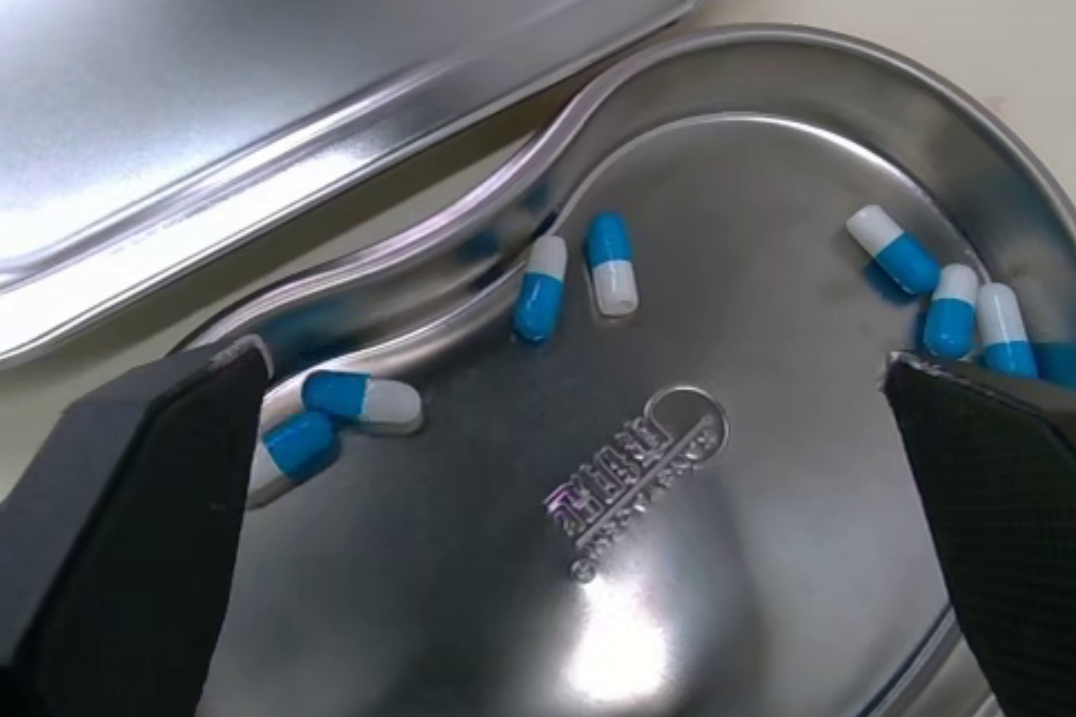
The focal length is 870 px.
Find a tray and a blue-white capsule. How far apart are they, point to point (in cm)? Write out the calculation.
Tray: at (103, 107), depth ~ 17.7 cm
Blue-white capsule: at (896, 250), depth ~ 16.3 cm
Difference across the image ~ 15.9 cm
Depth difference = 17.7 - 16.3 = 1.4 cm
Total distance = sqrt(difference across the image**2 + depth difference**2) = sqrt(15.9**2 + 1.4**2) = 16.0 cm
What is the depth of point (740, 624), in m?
0.144
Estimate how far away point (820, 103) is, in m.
0.172
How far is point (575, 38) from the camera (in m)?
0.158
